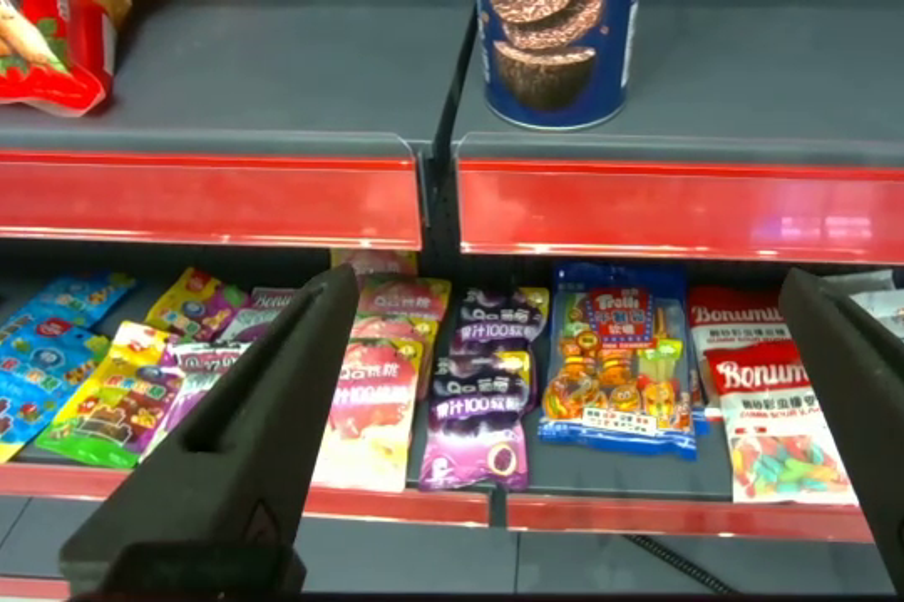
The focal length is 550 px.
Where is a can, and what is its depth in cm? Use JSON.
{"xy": [556, 42], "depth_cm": 20.5}
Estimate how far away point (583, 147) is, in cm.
22.6
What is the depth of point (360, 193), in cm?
23.6
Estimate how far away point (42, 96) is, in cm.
24.7
